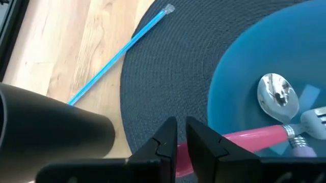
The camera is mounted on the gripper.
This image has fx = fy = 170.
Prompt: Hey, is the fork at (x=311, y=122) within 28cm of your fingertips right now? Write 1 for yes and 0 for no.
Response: 1

